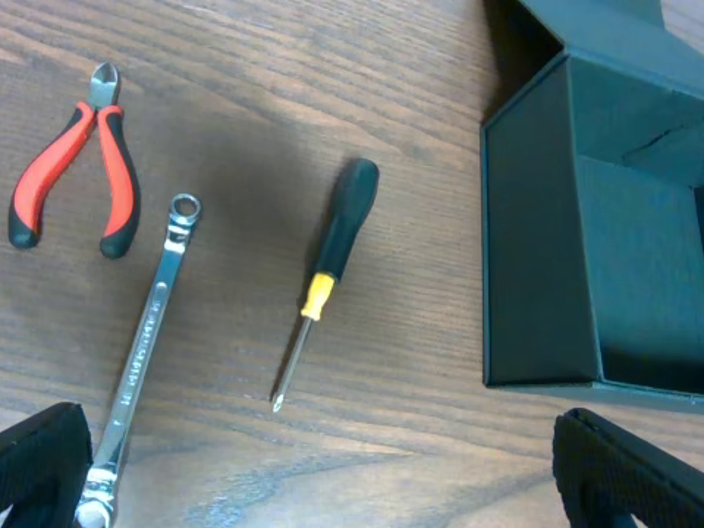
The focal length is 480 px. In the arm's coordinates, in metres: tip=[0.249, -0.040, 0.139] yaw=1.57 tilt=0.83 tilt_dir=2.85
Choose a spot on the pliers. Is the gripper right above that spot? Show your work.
Pliers: at (44, 170)
Where the gripper would land: (226, 427)
Offset right in the picture ≈ -0.098 m
Offset up in the picture ≈ 0.118 m
Picture right, in the arm's axes = (cos(yaw), sin(yaw)) = (cos(1.57), sin(1.57)) = (0.001, 1.000)
Picture up, in the arm's axes = (-sin(yaw), cos(yaw)) = (-1.000, 0.001)
Move = offset right × picture right + offset up × picture up = -0.098 × (0.001, 1.000) + 0.118 × (-1.000, 0.001) = (-0.118, -0.098) m
Goal = tip + move = (0.249, -0.040) + (-0.118, -0.098) = (0.131, -0.138) m
Length of the move = √((-0.118)² + (-0.098)²) = 0.153 m
Lined up (within 0.02 m)? 0.153 ≥ 0.02, so no
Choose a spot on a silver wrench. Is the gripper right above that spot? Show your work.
Silver wrench: at (100, 493)
Where the gripper would land: (226, 427)
Offset right in the picture ≈ -0.052 m
Offset up in the picture ≈ -0.028 m
Picture right, in the arm's axes = (cos(yaw), sin(yaw)) = (cos(1.57), sin(1.57)) = (0.001, 1.000)
Picture up, in the arm's axes = (-sin(yaw), cos(yaw)) = (-1.000, 0.001)
Move = offset right × picture right + offset up × picture up = -0.052 × (0.001, 1.000) + (-0.028) × (-1.000, 0.001) = (0.028, -0.052) m
Goal = tip + move = (0.249, -0.040) + (0.028, -0.052) = (0.277, -0.092) m
Length of the move = √(0.028² + (-0.052)²) = 0.059 m
Lined up (within 0.02 m)? 0.059 ≥ 0.02, so no
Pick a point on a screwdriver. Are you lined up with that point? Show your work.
Screwdriver: at (357, 184)
Where the gripper would land: (226, 427)
Offset right in the picture ≈ 0.062 m
Offset up in the picture ≈ 0.132 m
Picture right, in the arm's axes = (cos(yaw), sin(yaw)) = (cos(1.57), sin(1.57)) = (0.001, 1.000)
Picture up, in the arm's axes = (-sin(yaw), cos(yaw)) = (-1.000, 0.001)
Move = offset right × picture right + offset up × picture up = 0.062 × (0.001, 1.000) + 0.132 × (-1.000, 0.001) = (-0.132, 0.062) m
Goal = tip + move = (0.249, -0.040) + (-0.132, 0.062) = (0.117, 0.022) m
Length of the move = √((-0.132)² + 0.062²) = 0.146 m
Lined up (within 0.02 m)? 0.146 ≥ 0.02, so no
